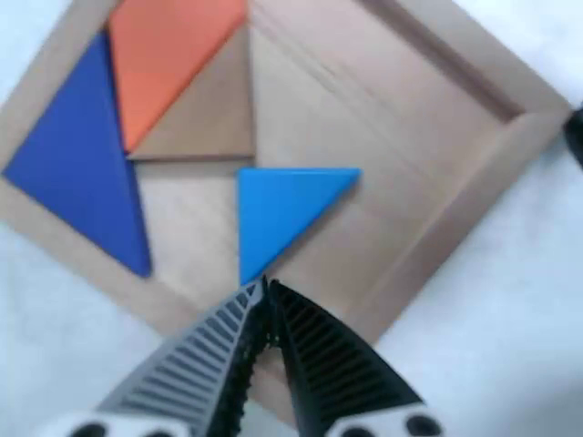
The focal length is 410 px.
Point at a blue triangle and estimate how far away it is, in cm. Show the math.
Position in the image: (69, 164)
Edges: (7, 177), (123, 154)
Apparent span = sqrt((123 - 7)^2 + (177 - 154)^2) = 118 px
True span ≈ 3.6 cm
Depth = focal length * true span / apparent span = 410 * 3.6 / 118 = 12.5 cm
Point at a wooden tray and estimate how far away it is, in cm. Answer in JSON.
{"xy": [397, 90], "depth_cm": 11.6}
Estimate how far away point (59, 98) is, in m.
0.116
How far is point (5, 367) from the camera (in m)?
0.134
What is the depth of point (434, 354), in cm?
12.9
